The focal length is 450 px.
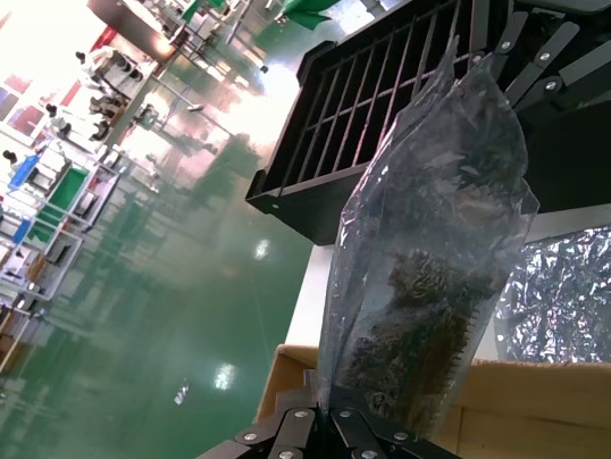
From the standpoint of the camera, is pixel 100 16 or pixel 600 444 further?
pixel 100 16

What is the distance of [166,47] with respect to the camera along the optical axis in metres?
6.844

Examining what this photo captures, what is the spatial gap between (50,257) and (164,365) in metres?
3.918

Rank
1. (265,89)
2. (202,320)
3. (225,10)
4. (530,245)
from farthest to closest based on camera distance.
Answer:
(225,10), (265,89), (202,320), (530,245)

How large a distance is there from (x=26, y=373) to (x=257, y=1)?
17.751 feet

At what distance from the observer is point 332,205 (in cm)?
62.3

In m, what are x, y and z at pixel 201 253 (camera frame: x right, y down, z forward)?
(-0.772, 0.180, 3.308)

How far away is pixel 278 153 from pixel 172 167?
4.496 metres

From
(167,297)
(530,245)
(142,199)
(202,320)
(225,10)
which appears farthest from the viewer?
(225,10)

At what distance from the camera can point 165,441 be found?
94.34 inches

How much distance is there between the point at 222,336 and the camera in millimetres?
2537

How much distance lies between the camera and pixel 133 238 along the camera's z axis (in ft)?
15.402

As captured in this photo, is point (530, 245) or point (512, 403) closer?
point (512, 403)

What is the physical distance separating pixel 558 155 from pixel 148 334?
10.789 ft

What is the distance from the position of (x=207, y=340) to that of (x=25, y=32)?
6.053 meters

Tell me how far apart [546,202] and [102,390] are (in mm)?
3581

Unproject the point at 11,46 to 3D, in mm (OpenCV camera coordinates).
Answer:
(-4154, -2595, 6133)

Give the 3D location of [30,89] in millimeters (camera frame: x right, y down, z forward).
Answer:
(-3970, -2022, 6274)

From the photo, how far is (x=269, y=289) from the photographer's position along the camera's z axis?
2432mm

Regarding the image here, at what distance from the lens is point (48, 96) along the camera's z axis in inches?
251.67

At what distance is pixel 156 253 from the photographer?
400.1cm

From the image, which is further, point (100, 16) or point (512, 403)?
point (100, 16)

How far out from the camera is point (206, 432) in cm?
219.3
